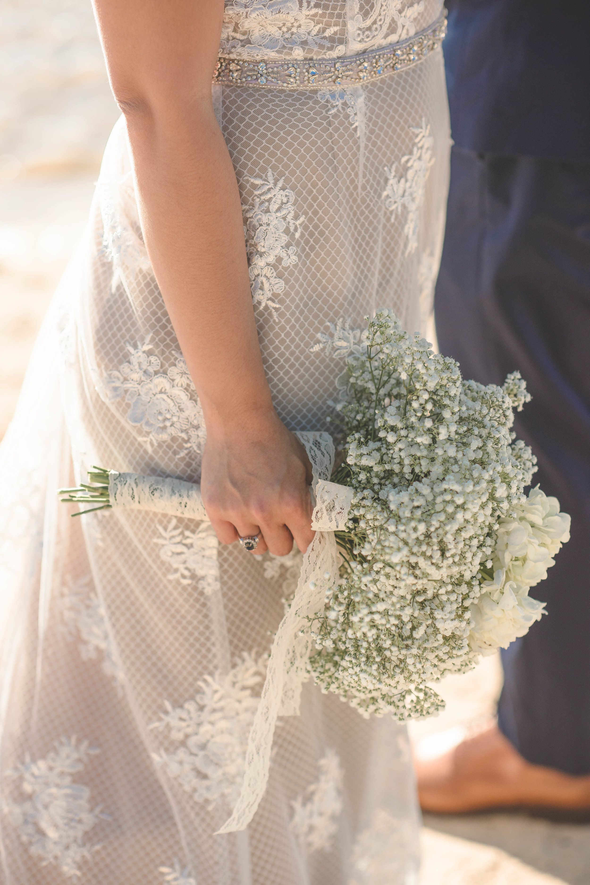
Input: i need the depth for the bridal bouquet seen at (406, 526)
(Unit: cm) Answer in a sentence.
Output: I'd say 82.9 centimetres.
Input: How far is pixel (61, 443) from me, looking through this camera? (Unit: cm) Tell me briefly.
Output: Somewhere near 103.5 centimetres.
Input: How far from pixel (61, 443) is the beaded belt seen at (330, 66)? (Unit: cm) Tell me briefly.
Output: Around 41.2 centimetres, point to point.
